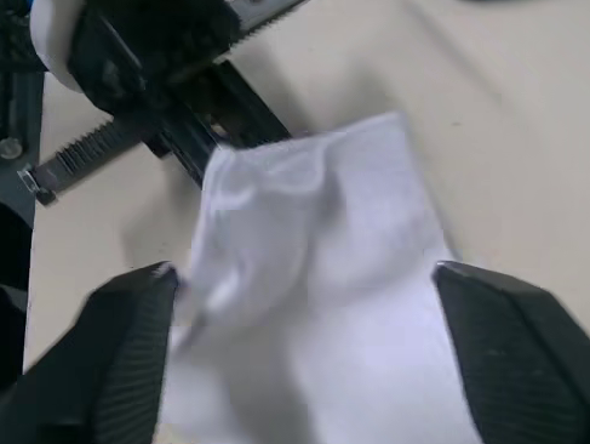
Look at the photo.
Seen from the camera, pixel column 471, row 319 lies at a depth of 88 millimetres.
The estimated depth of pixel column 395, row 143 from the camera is 132 millimetres.
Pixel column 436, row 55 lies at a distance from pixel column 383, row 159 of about 89 millimetres.
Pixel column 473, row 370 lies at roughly 87 millimetres from the camera.
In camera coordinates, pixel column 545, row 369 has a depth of 66 millimetres.
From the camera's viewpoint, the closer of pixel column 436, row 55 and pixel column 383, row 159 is pixel column 383, row 159.
